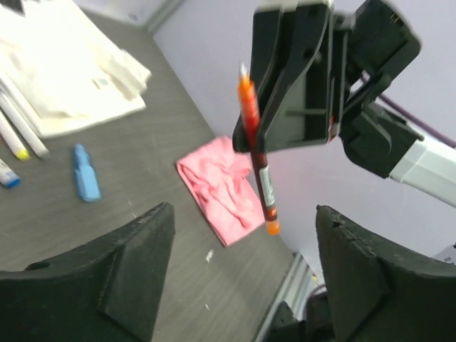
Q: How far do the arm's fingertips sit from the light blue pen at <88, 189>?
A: The gap is 0.32m.
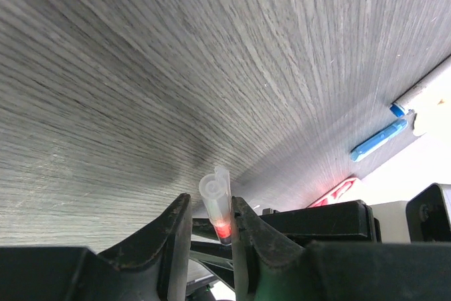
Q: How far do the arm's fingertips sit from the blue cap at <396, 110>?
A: The gap is 0.23m.
